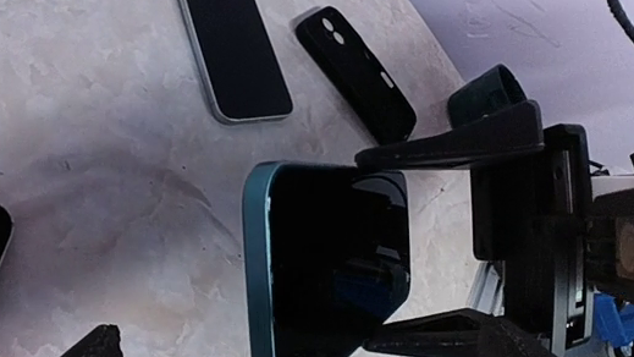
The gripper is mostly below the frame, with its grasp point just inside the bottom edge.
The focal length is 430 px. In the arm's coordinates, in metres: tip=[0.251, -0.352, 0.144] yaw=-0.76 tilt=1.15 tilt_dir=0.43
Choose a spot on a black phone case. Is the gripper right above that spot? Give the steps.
Black phone case: at (349, 65)
Where the gripper would land: (275, 352)
Error right in the picture ≈ 0.169 m
Error up in the picture ≈ 0.266 m
Picture right, in the arm's axes = (cos(yaw), sin(yaw)) = (cos(-0.76), sin(-0.76)) = (0.725, -0.689)
Picture up, in the arm's axes = (-sin(yaw), cos(yaw)) = (0.689, 0.725)
Move = error right * picture right + error up * picture up = 0.169 * (0.725, -0.689) + 0.266 * (0.689, 0.725) = (0.306, 0.076) m
Target = tip + move = (0.251, -0.352) + (0.306, 0.076) = (0.557, -0.276) m
Distance to move = sqrt(0.306^2 + 0.076^2) = 0.315 m
Lined up (within 0.02 m)? 0.315 >= 0.02, so no
